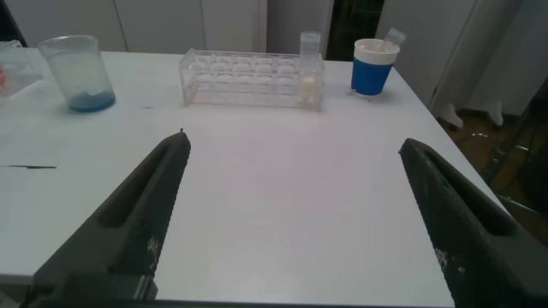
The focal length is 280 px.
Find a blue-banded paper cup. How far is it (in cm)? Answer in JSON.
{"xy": [373, 61], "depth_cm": 47.1}
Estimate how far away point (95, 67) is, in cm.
43.3
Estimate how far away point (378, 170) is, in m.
0.367
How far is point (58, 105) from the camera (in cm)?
47.3
